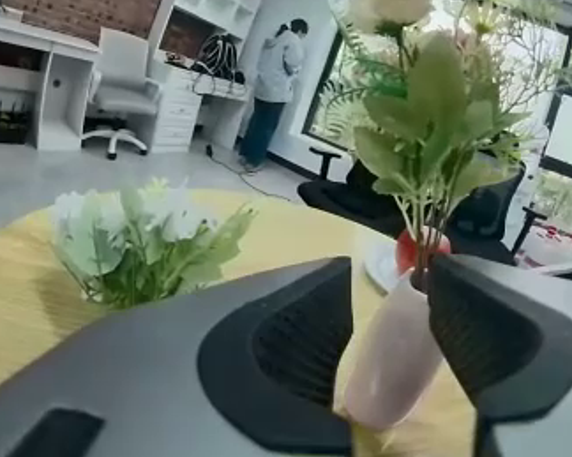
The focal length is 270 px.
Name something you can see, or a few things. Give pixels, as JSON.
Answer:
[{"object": "vase", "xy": [391, 355]}]

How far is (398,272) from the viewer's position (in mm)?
372

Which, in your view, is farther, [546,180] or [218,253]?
[546,180]

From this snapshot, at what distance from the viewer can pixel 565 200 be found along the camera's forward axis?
173.4 cm

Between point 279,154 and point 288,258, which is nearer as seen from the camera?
point 288,258

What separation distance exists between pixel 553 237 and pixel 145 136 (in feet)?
11.19

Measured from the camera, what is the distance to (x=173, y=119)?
7.268 feet

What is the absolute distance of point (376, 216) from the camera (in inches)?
50.90

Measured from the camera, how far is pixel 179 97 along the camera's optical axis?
2125 millimetres

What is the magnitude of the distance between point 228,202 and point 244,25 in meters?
2.97

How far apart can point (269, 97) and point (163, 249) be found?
2511mm

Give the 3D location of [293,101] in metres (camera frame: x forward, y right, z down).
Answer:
(2.748, 0.023, -1.357)

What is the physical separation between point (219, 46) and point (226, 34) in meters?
0.47

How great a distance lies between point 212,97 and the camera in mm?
2876

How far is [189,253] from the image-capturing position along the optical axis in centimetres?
21.2

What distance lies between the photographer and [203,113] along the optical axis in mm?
2950

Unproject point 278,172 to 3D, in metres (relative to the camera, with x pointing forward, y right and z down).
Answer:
(2.826, -0.096, -0.572)
